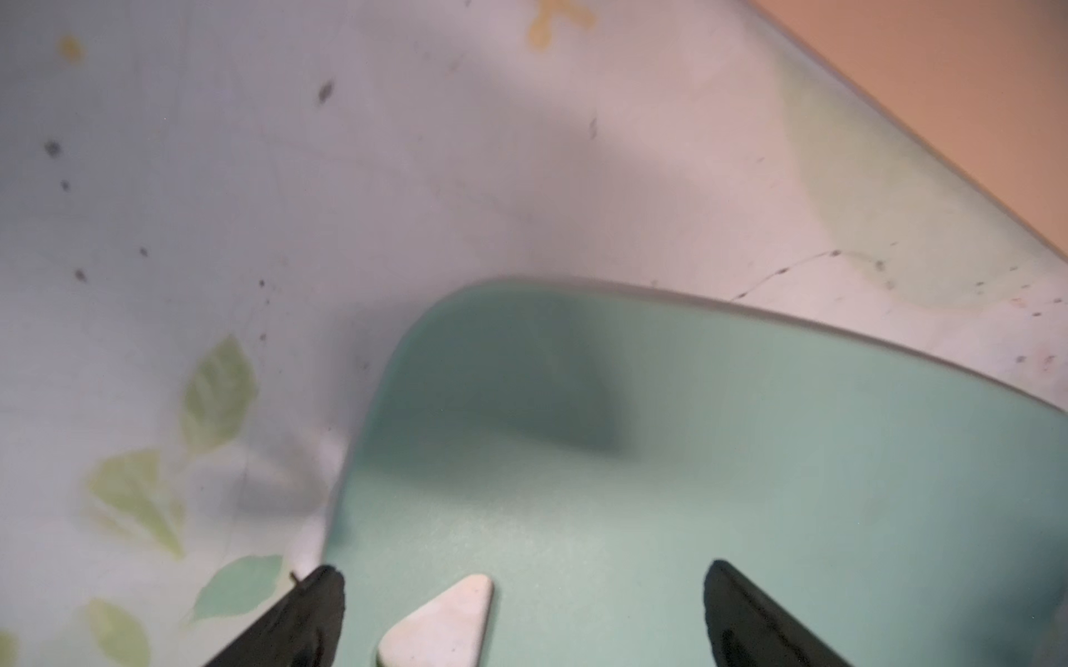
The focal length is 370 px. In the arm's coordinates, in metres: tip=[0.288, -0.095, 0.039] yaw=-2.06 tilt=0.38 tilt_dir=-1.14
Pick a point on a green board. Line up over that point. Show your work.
Green board: at (598, 441)
Where the gripper would land: (508, 493)
Offset right in the picture ≈ 0.031 m
Offset up in the picture ≈ 0.014 m
Picture right, in the arm's axes = (cos(yaw), sin(yaw)) = (cos(-2.06), sin(-2.06)) = (-0.470, -0.883)
Picture up, in the arm's axes = (-sin(yaw), cos(yaw)) = (0.883, -0.470)
Move = offset right × picture right + offset up × picture up = 0.031 × (-0.470, -0.883) + 0.014 × (0.883, -0.470) = (-0.002, -0.034) m
New position = tip + move = (0.288, -0.095) + (-0.002, -0.034) = (0.286, -0.129) m
Length of the move = √((-0.002)² + (-0.034)²) = 0.034 m
Lined up to begin with (within 0.02 m)? 0.034 ≥ 0.02, so no
